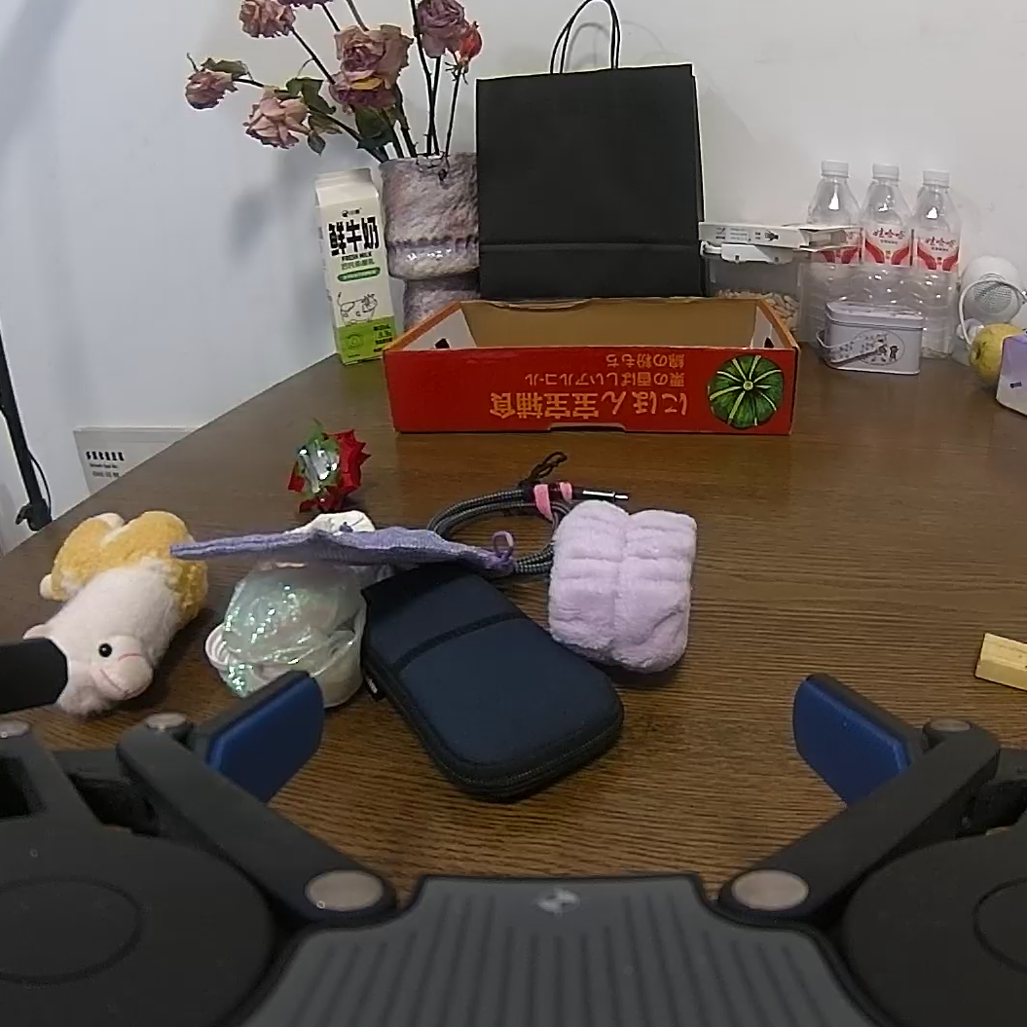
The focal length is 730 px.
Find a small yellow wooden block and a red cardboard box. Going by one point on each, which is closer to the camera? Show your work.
Small yellow wooden block: at (1015, 664), depth ≈ 26.8 cm
Red cardboard box: at (653, 365), depth ≈ 53.9 cm
Compare the depths: 26.8 < 53.9
Closer: small yellow wooden block
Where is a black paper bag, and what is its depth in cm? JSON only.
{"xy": [588, 163], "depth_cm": 73.0}
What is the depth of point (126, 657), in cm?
27.6
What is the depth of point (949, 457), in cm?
50.3
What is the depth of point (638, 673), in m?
0.306
